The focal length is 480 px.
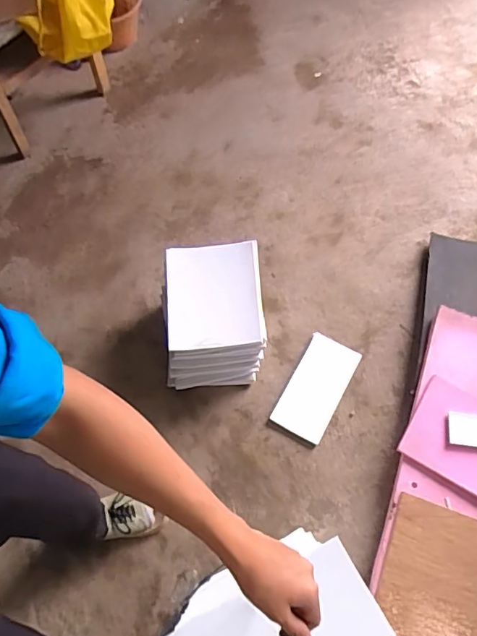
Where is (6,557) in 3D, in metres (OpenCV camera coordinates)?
(-0.510, 0.528, 1.031)

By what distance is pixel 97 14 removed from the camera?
1.365 m

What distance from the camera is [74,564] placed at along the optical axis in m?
1.067

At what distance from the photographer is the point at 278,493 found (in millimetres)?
1153

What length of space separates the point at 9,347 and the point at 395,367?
3.644 feet

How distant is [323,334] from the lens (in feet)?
4.223

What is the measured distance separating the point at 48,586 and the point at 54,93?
1.544 meters

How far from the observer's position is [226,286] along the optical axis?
116.8cm

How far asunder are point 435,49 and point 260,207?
100.2cm

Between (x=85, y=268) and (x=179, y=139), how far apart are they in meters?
0.548

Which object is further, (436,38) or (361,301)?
(436,38)

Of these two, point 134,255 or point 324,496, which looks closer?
point 324,496

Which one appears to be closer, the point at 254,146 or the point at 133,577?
the point at 133,577

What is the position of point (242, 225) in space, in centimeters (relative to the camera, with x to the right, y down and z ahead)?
(1.1, -27.8, 145.5)

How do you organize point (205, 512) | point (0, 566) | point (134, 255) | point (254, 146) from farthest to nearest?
point (254, 146) → point (134, 255) → point (0, 566) → point (205, 512)

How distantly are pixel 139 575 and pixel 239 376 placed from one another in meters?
0.508

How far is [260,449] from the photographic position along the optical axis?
1.170m

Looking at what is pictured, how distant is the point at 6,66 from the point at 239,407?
1.173m

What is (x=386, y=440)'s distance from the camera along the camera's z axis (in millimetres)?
1171

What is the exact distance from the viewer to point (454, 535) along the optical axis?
101.4cm

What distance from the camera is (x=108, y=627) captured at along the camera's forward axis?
101.3 cm

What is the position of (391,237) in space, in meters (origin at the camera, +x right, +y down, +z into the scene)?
(0.451, -0.236, 1.414)

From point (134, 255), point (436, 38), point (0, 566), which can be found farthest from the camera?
point (436, 38)
